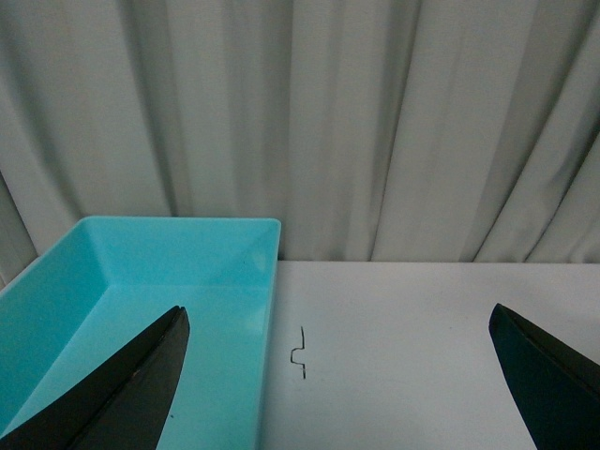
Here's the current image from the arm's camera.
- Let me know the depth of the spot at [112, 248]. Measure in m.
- 0.466 m
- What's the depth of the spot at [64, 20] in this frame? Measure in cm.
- 37.6 cm
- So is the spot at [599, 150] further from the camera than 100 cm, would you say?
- no
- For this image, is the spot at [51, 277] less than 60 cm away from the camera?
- yes
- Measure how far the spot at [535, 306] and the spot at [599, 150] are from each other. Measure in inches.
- 8.1 in
